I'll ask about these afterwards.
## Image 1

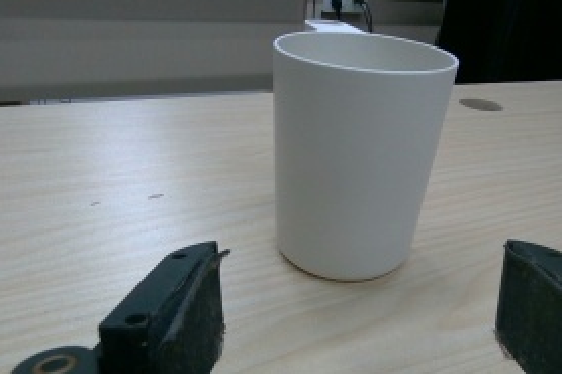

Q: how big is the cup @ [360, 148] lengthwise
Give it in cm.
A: My estimate is 11.7 centimeters.
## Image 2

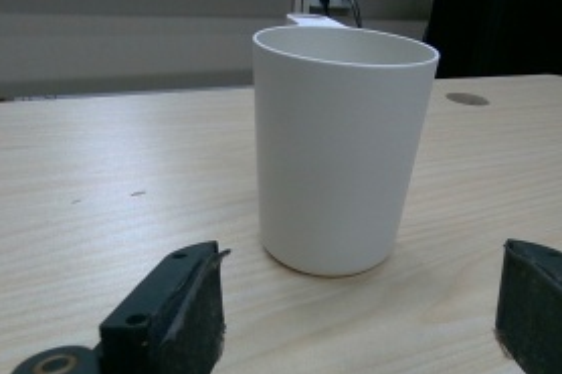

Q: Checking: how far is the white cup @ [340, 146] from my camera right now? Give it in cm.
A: 16.5 centimeters or so.
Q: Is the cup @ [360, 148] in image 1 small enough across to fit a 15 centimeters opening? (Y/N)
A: Y
